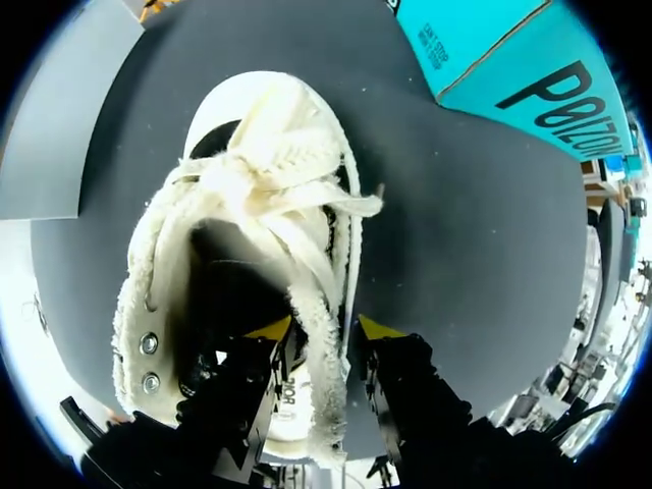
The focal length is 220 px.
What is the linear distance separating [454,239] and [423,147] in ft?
0.239

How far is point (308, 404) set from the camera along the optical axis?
115 mm

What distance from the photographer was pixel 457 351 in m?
0.151

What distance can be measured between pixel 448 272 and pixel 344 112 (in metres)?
0.139

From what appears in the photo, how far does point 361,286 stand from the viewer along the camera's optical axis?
0.460 ft

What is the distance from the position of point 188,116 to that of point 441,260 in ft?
0.739

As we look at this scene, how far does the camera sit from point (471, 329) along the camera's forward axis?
0.150 meters

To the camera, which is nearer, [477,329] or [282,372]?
[282,372]

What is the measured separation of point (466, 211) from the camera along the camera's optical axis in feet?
0.462

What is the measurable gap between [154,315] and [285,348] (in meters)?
0.059

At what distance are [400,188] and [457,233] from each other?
0.058m

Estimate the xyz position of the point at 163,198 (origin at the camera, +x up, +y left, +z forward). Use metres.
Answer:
(0.016, 0.058, 0.060)

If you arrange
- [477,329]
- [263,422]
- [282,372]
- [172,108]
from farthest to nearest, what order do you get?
[477,329], [172,108], [282,372], [263,422]

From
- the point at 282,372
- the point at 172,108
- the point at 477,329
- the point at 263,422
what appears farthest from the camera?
the point at 477,329

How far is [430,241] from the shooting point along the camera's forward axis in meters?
0.141

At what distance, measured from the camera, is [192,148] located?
0.080 metres

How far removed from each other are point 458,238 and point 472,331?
3.55 inches

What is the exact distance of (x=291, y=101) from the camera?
6.3 centimetres

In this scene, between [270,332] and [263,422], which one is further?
[270,332]

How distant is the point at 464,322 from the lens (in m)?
0.149

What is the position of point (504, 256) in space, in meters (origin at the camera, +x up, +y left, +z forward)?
(-0.013, -0.163, 0.147)

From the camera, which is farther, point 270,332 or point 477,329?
point 477,329

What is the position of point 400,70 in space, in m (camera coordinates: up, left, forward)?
(0.142, -0.062, 0.129)
